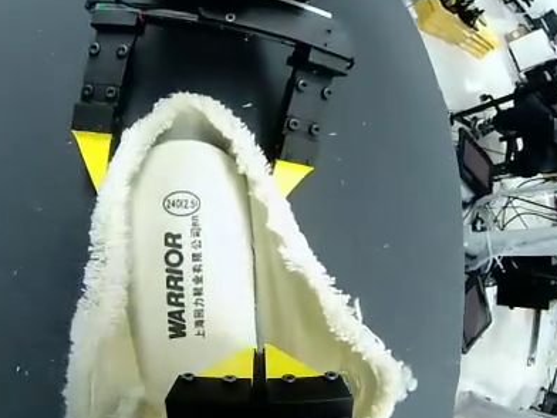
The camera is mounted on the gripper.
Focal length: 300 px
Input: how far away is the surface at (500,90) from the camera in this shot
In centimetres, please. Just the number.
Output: 207.9
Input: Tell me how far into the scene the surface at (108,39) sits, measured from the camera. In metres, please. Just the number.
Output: 0.107
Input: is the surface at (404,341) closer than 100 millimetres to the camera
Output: no
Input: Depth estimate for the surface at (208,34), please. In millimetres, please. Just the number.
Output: 177
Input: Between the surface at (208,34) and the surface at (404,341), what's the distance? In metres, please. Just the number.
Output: 0.268
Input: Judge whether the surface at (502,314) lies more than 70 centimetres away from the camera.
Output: yes
